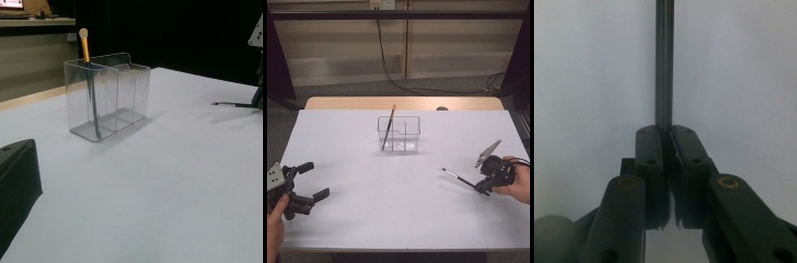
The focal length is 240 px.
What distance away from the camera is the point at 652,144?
86 millimetres

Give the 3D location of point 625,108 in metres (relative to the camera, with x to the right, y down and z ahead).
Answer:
(-0.020, -0.011, 0.119)

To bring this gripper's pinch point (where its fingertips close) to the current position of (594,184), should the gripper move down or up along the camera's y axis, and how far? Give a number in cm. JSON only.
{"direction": "down", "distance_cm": 2.1}

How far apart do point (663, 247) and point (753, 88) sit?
0.298 ft

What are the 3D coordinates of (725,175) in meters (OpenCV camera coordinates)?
(0.018, 0.014, 0.076)

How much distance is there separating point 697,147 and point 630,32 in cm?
7.2

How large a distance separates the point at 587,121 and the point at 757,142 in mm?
86

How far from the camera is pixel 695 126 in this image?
4.76 inches

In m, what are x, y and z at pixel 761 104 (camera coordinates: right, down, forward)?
(0.047, -0.013, 0.122)

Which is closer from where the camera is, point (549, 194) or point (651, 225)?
point (651, 225)

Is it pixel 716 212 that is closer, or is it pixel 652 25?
pixel 716 212

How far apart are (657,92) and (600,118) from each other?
3.3cm

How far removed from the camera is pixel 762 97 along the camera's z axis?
0.122 meters

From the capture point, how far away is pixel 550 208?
0.385 feet

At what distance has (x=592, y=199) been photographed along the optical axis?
0.118 meters

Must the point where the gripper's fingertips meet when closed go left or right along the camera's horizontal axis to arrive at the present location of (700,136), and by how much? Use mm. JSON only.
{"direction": "right", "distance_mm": 19}

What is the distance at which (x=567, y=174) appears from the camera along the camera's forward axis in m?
0.118

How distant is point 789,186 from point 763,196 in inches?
0.54

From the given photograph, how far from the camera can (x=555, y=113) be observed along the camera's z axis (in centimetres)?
11.8

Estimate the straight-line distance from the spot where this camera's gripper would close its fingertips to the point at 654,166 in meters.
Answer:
0.038

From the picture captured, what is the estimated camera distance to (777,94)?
12.2 cm

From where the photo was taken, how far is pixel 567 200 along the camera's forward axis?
0.387 feet

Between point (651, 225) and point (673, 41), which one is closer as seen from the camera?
point (651, 225)

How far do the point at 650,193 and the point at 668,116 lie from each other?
42 millimetres

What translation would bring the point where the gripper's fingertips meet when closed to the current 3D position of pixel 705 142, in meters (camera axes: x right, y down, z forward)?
(0.022, -0.001, 0.009)
